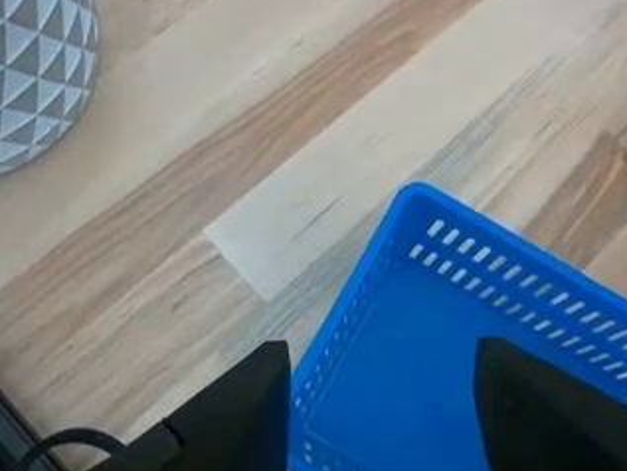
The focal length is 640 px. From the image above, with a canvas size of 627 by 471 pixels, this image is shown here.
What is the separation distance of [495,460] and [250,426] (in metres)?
0.042

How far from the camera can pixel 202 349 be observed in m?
0.272

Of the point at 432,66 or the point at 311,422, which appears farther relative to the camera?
the point at 432,66

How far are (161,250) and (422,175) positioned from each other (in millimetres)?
125

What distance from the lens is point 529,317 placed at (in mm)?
278

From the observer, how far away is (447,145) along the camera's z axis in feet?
1.015

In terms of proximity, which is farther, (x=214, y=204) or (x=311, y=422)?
(x=214, y=204)

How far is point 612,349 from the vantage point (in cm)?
26.2

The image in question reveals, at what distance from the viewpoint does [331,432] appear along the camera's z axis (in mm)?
266

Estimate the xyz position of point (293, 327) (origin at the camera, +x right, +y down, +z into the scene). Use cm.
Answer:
(-0.8, 4.0, 27.9)

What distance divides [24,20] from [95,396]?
0.479 feet

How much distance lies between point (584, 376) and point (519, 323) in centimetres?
3.9

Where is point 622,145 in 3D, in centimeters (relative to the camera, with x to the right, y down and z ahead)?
(15.5, -4.5, 31.9)

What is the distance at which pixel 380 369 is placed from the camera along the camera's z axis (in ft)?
0.903

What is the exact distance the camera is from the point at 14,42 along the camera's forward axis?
217 mm

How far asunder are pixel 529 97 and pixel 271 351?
0.863 ft

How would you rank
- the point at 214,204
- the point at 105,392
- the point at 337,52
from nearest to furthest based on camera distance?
the point at 105,392
the point at 214,204
the point at 337,52

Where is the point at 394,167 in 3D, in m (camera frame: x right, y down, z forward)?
(0.038, -0.032, 0.304)

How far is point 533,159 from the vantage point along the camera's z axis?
0.312 meters

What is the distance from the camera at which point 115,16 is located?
1.017 ft

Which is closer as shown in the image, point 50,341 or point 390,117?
point 50,341

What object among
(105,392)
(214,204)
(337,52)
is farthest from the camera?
(337,52)

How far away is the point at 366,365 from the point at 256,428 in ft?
0.669
